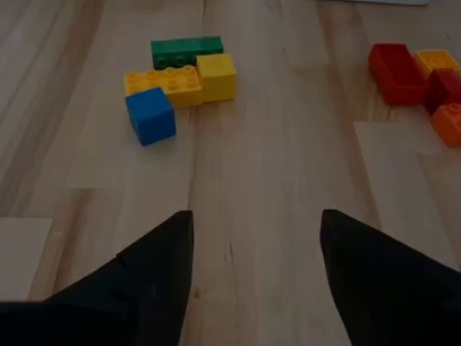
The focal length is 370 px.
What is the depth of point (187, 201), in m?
0.267
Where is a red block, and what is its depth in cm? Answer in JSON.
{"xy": [394, 69], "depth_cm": 33.3}
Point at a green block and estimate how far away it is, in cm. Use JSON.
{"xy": [174, 53], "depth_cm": 32.2}
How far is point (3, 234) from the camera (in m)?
0.245
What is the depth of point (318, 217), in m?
0.264
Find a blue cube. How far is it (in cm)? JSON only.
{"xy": [150, 107], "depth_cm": 28.1}
